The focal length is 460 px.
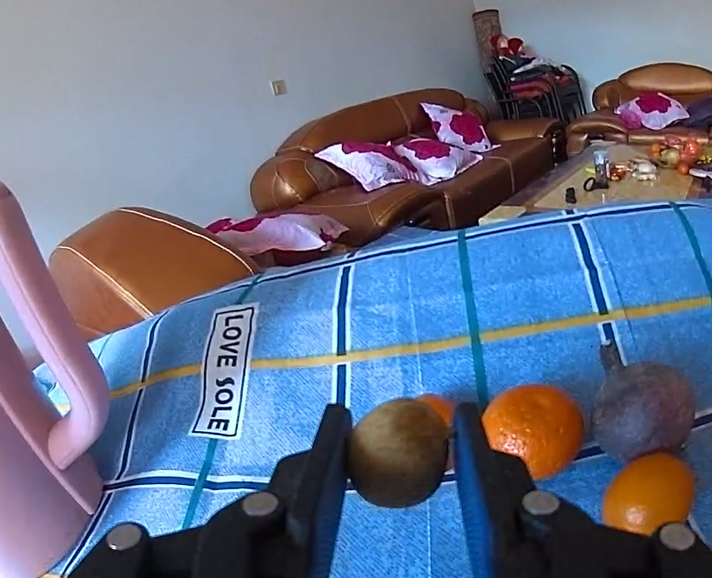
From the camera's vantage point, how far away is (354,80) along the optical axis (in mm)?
2816

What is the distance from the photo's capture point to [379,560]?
0.164 m

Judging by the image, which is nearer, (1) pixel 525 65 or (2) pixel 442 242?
(2) pixel 442 242

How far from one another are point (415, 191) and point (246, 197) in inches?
37.81

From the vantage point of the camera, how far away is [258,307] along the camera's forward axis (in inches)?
11.90

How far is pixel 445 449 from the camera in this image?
10.2 centimetres

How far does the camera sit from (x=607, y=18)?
9.747 ft

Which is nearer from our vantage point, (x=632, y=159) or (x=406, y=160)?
(x=632, y=159)

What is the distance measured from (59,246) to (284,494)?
1274 millimetres

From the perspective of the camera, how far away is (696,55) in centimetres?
260.0

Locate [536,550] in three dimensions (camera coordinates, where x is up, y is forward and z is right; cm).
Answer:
(-4.6, 6.5, 3.0)

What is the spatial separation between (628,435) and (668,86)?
3691mm

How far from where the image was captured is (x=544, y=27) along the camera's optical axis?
3381mm

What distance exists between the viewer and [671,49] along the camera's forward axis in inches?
107.33

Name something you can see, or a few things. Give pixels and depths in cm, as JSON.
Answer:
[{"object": "brown-green kiwi", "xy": [397, 453], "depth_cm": 9.8}, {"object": "purple fruit", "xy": [641, 412], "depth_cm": 14.8}]

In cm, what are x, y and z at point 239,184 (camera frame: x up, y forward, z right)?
(56.1, 235.9, -63.3)

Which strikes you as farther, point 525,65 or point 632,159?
point 525,65

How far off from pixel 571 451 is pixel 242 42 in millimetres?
2635
